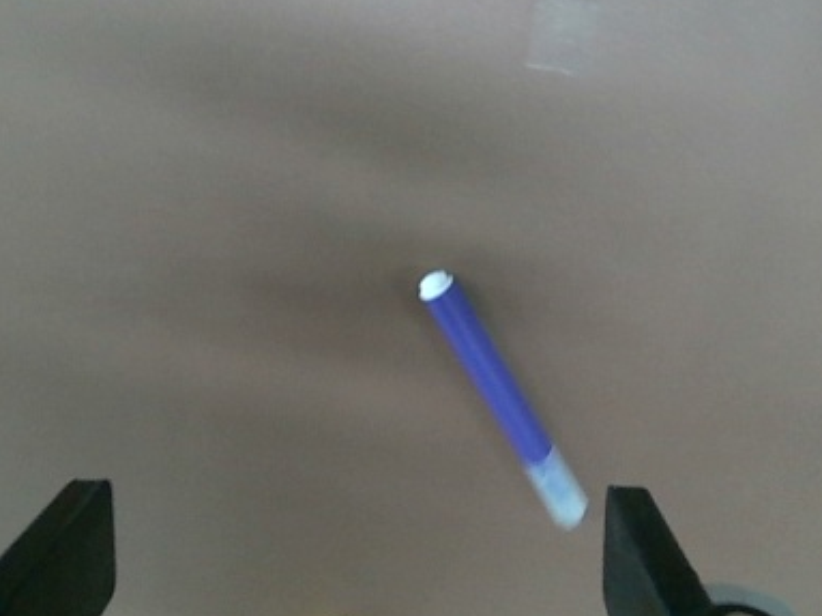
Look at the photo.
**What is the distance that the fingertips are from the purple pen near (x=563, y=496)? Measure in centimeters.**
Approx. 24.1 centimeters.

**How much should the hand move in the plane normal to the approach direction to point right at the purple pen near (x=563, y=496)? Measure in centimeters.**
Right 7.8 centimeters, then down 9.6 centimeters.

